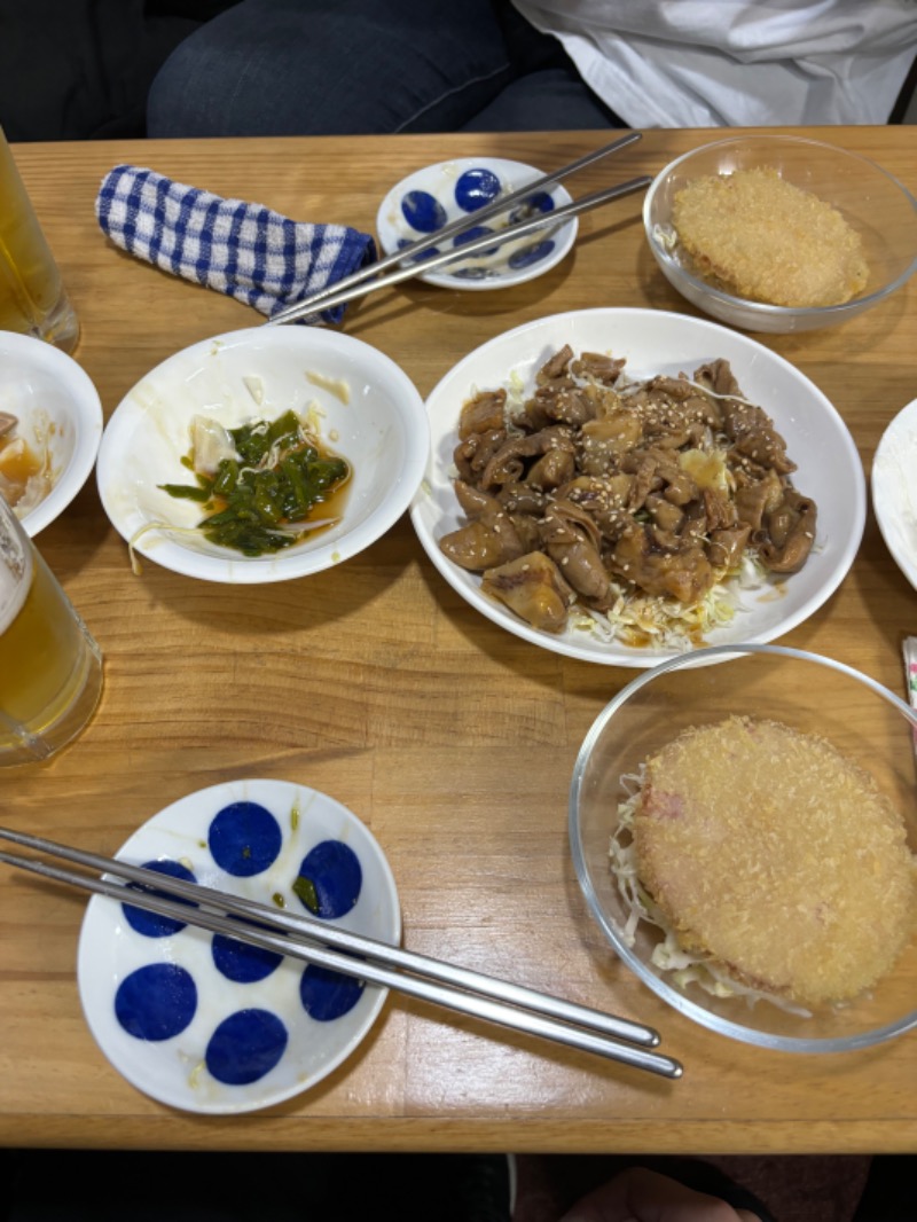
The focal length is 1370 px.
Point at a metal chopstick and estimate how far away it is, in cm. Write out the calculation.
Pixel: (457, 256)
Opposite edges: (267, 321), (648, 179)
Size in the image = sqrt((648 - 267)^2 + (321 - 179)^2) = 407 px
Actual size ≈ 21.8 cm
Distance from the camera = focal length * actual size / size in the image = 1370 * 21.8 / 407 = 73.4 cm
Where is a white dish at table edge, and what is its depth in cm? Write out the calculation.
Pixel: (649, 359)
Opposite edges: (429, 414), (865, 499)
Size in the image = sqrt((865 - 429)^2 + (499 - 414)^2) = 444 px
Actual size ≈ 21.7 cm
Distance from the camera = focal length * actual size / size in the image = 1370 * 21.7 / 444 = 67.0 cm
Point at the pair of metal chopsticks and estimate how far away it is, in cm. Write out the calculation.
Pixel: (475, 245)
Opposite edges: (269, 322), (640, 135)
Size in the image = sqrt((640 - 269)^2 + (322 - 135)^2) = 415 px
Actual size ≈ 22.2 cm
Distance from the camera = focal length * actual size / size in the image = 1370 * 22.2 / 415 = 73.3 cm
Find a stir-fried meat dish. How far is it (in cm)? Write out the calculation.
Pixel: (620, 487)
Opposite edges: (459, 495), (807, 499)
Size in the image = sqrt((807 - 459)^2 + (499 - 495)^2) = 348 px
Actual size ≈ 16.3 cm
Distance from the camera = focal length * actual size / size in the image = 1370 * 16.3 / 348 = 64.2 cm
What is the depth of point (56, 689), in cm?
58.1
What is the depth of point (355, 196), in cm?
79.9
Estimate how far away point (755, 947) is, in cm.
50.0
